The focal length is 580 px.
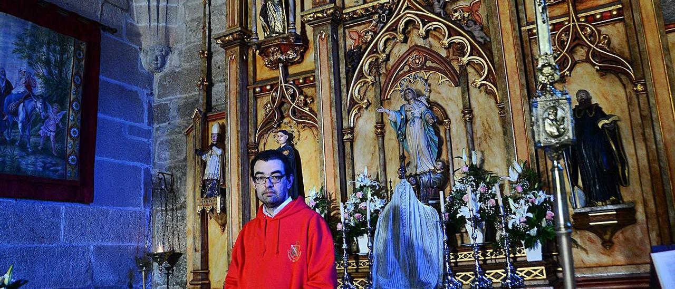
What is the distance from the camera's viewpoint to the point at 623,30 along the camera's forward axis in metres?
5.38

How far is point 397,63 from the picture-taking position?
6.42m

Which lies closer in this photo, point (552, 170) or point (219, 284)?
point (552, 170)

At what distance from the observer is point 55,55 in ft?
23.2

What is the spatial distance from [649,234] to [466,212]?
1556 mm

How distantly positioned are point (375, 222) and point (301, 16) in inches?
104

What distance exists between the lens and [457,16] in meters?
6.12

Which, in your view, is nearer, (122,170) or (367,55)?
(367,55)

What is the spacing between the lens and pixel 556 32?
18.4 feet

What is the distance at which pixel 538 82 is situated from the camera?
2.78m

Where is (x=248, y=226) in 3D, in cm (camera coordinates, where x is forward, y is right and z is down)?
(381, -58, 53)

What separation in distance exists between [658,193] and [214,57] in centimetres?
550

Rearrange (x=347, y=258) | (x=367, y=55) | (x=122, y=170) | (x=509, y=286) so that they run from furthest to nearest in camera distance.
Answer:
1. (x=122, y=170)
2. (x=367, y=55)
3. (x=347, y=258)
4. (x=509, y=286)

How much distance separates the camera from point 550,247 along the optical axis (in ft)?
17.0

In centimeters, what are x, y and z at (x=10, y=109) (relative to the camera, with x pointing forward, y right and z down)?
(657, -367, -39)

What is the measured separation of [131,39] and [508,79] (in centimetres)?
531

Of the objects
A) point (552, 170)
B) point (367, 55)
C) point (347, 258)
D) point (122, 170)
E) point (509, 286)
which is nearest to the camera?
point (552, 170)

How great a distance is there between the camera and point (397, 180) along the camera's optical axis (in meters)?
6.14

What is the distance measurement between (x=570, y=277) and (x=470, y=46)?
387cm

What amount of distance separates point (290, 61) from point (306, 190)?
1573 mm

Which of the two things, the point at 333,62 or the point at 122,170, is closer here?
the point at 333,62

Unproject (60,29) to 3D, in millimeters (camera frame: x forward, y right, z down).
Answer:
(7172, -3393, -1413)

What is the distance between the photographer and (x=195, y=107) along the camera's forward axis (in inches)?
312
